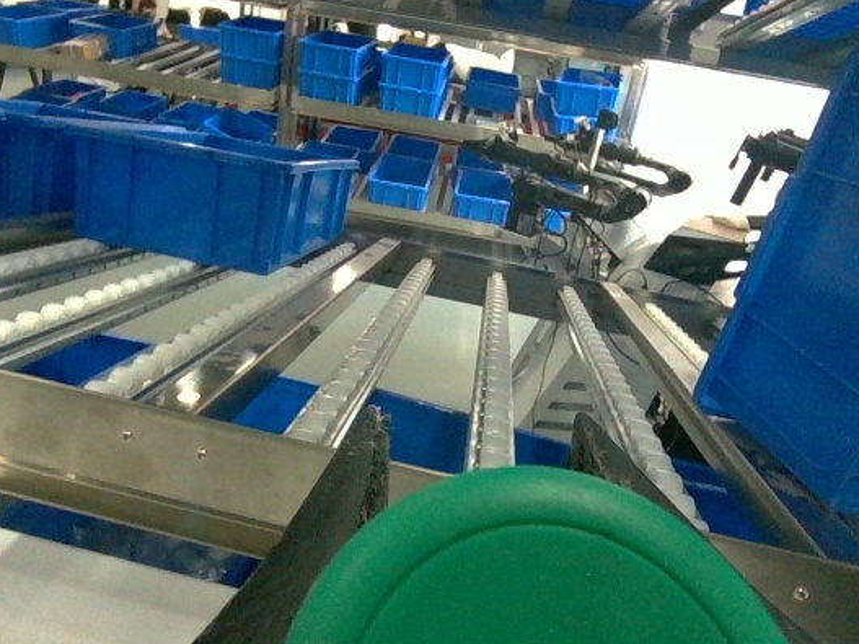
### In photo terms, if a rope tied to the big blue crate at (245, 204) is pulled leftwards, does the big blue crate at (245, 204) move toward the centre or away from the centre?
Away from the centre

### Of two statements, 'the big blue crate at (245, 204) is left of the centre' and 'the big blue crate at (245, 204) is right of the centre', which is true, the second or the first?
The first

